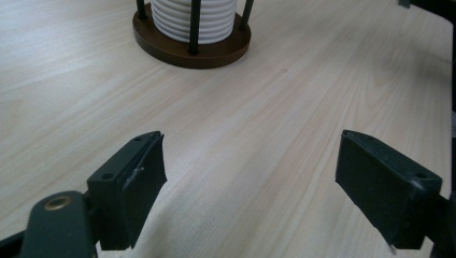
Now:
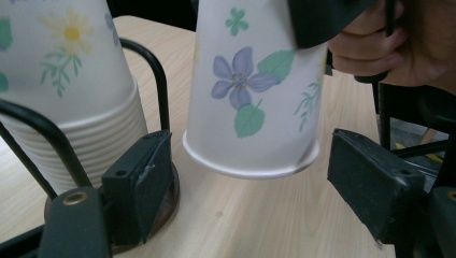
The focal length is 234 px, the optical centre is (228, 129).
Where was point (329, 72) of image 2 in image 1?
[406, 6]
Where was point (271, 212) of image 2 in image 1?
[333, 83]
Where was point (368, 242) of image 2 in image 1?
[424, 128]
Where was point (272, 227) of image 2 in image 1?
[333, 92]
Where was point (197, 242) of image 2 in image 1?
[262, 82]
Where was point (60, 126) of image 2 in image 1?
out of view
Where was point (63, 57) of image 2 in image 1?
out of view
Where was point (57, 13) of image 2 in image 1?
out of view
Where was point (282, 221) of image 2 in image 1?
[342, 92]
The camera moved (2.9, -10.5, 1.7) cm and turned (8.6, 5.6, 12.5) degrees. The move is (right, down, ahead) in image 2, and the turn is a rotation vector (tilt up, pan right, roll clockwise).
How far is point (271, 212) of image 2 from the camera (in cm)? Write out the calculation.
Match in image 1: (333, 83)
Lens distortion: small
Without the rotation = (333, 83) rotated by (-8.6, -5.6, -12.5) degrees = (297, 102)
Shift in y = 102 - 212 = -110 px
Pixels from centre = 102 - 129 = -27 px
Depth = (focal length * move down - pixels from centre * move ahead) / shift = (234 * (-10.5) - (-27) * 1.7) / (-110) = (-2457 - (-45.9)) / (-110) = -2411.1 / (-110) = 21.9 cm
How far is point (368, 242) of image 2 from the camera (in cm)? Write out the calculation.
Match in image 1: (424, 128)
Lens distortion: small
Without the rotation = (424, 128) rotated by (-8.6, -5.6, -12.5) degrees = (387, 125)
Shift in y = 125 - 242 = -117 px
Pixels from centre = 125 - 129 = -4 px
Depth = (focal length * move down - pixels from centre * move ahead) / shift = (234 * (-10.5) - (-4) * 1.7) / (-117) = (-2457 - (-6.8)) / (-117) = -2450.2 / (-117) = 20.9 cm
